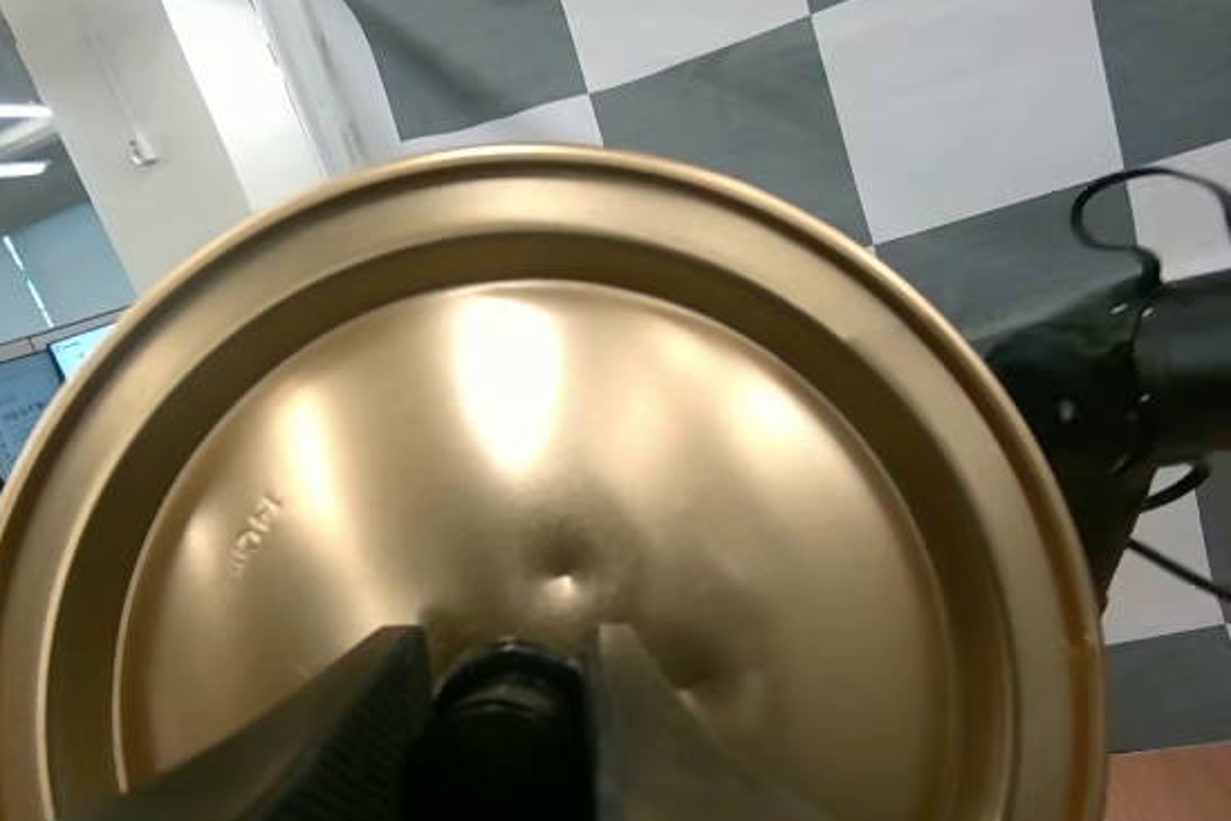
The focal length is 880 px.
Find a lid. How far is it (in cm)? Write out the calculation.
Position in the image: (543, 395)
Opposite edges: (23, 462), (1090, 596)
Span in pixels = √((1090 - 23)² + (596 - 462)²) = 1075 px
Real span ≈ 17.4 cm
Depth = focal length · real span / span in pixels = 880 · 17.4 / 1075 = 14.2 cm
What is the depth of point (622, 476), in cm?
14.5
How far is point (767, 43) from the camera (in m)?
0.589
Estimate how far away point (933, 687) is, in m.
0.142
